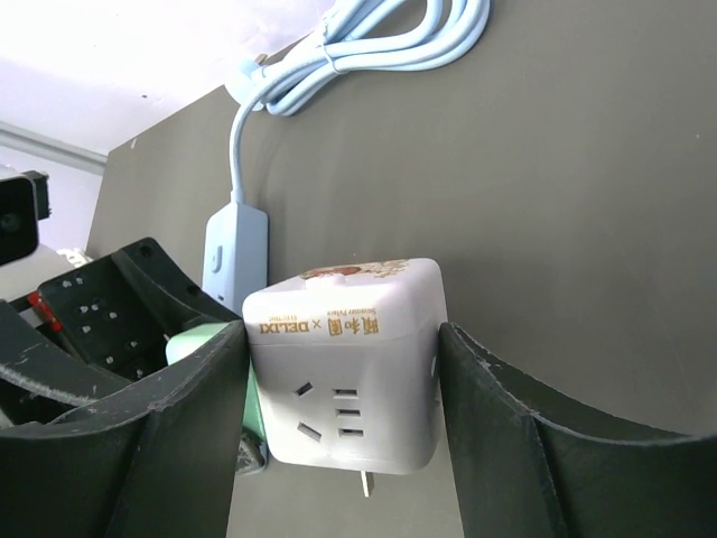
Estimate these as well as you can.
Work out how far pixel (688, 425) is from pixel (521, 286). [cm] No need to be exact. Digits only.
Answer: 7
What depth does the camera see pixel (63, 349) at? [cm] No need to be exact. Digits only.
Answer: 18
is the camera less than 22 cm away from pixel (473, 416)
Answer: Yes.
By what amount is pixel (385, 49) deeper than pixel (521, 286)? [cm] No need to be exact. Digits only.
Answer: 6
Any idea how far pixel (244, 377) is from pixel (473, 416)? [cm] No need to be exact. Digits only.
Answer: 7
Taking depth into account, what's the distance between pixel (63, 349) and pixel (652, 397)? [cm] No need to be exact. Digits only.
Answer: 21
